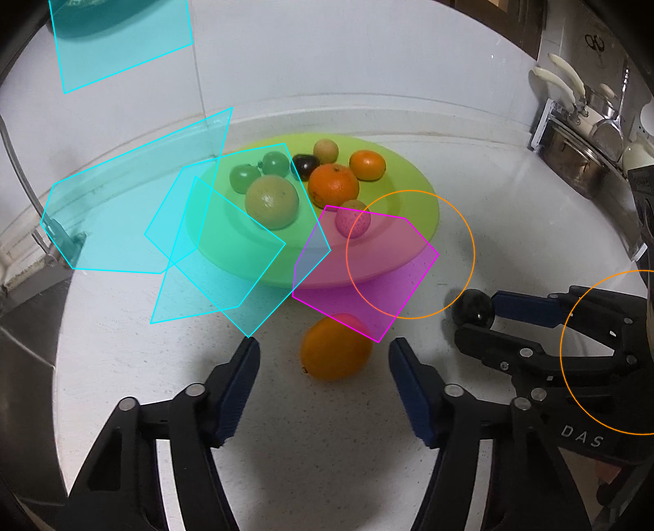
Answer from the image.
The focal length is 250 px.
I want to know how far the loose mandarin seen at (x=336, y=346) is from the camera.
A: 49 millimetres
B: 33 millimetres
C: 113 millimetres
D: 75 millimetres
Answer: C
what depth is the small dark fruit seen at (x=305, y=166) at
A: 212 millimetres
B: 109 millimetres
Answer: A
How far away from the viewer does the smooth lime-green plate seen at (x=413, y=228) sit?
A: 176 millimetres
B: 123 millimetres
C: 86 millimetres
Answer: A
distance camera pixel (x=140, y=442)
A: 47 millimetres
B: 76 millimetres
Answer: A
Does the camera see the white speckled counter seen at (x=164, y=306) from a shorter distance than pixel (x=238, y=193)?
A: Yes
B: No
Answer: A
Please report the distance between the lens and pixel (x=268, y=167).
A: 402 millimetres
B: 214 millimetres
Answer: B
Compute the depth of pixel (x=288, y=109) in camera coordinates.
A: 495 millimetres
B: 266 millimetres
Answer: B
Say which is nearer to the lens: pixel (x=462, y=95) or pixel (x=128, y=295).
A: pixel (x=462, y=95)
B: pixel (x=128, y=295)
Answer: B
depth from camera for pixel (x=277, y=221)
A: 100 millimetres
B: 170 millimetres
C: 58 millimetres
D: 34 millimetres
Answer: B
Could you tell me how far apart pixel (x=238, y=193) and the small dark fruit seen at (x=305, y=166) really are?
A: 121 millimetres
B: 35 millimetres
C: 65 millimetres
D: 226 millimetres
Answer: C
